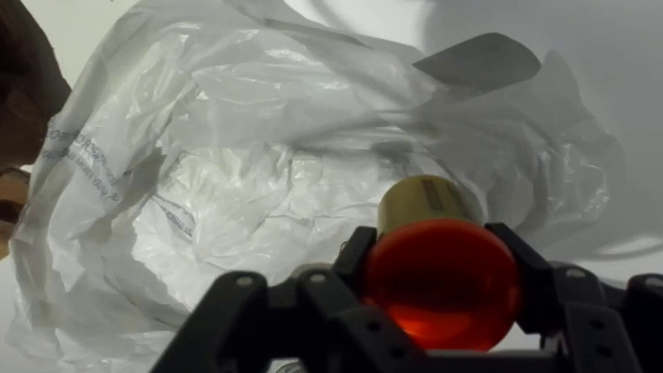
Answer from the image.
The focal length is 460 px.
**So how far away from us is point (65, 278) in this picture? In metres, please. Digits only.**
0.283

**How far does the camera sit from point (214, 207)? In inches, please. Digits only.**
11.9

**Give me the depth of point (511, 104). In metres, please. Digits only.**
0.247

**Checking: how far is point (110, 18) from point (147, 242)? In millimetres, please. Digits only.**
151

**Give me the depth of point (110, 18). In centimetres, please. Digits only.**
25.6

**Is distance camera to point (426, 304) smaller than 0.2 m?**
Yes

